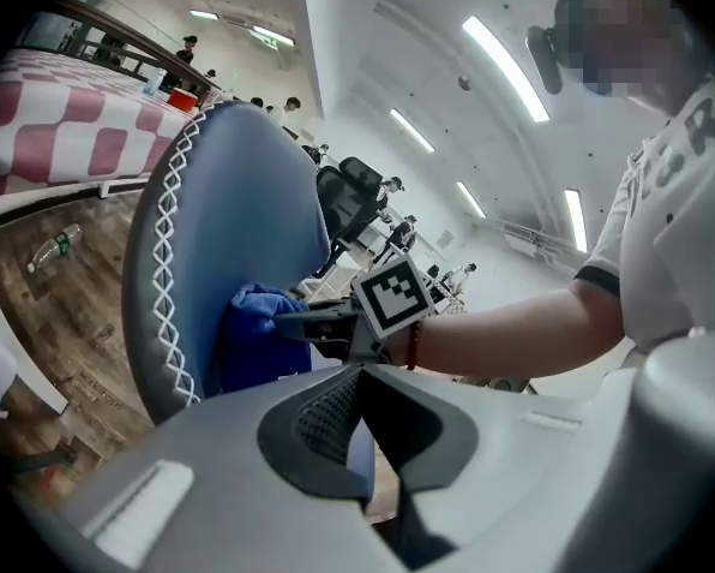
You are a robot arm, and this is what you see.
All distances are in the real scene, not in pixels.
the spot at pixel <380, 150> to the spot at pixel <462, 160> straight line = 2.1 metres
the spot at pixel <400, 151> to the spot at pixel <325, 109> straight line = 2.1 metres
estimated depth of the spot at pixel <404, 275> = 0.2 metres
the spot at pixel <524, 239> to the spot at pixel <404, 275> straight line = 5.0 metres
larger camera distance the spot at pixel <380, 150> or the spot at pixel <325, 109> = The spot at pixel <380, 150>
the spot at pixel <361, 255> depth value = 4.6 metres
the spot at pixel <524, 239> depth (from camera) = 3.2 metres
